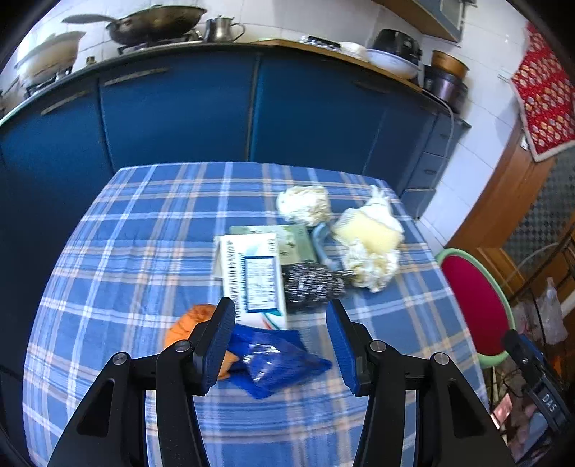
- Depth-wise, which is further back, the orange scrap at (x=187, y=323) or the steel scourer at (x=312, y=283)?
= steel scourer
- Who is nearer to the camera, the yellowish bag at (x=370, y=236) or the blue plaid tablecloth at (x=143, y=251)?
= blue plaid tablecloth
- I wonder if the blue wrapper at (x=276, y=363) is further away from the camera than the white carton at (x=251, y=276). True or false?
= False.
